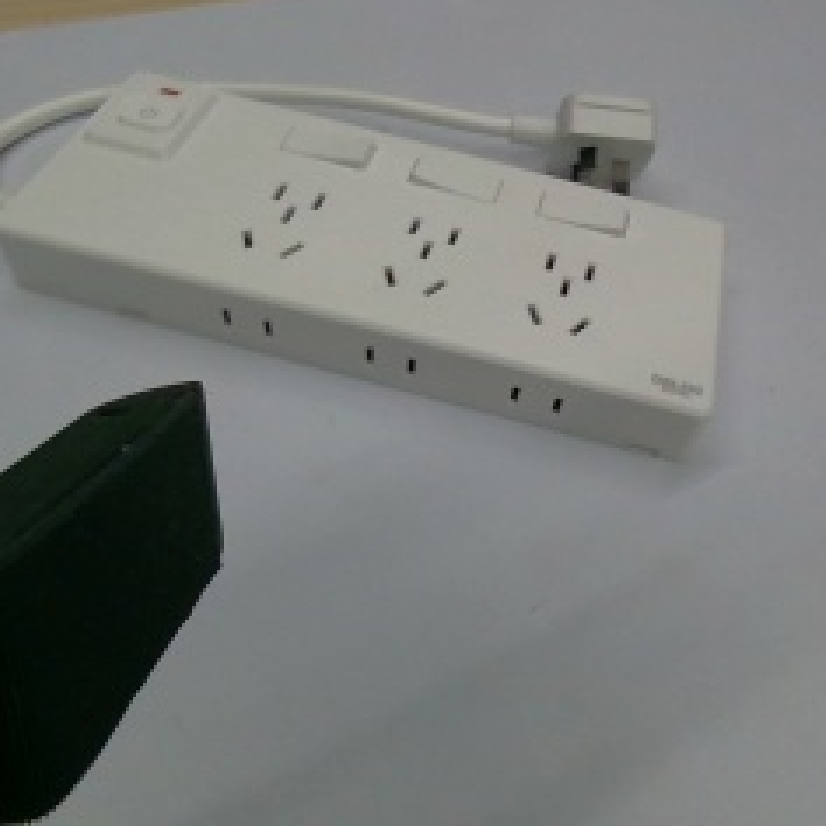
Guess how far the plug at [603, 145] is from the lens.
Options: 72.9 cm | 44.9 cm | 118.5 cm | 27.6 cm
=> 27.6 cm
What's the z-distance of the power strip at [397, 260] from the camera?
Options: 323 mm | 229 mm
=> 229 mm
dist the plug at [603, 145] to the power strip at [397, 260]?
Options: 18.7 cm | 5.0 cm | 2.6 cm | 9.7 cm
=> 9.7 cm
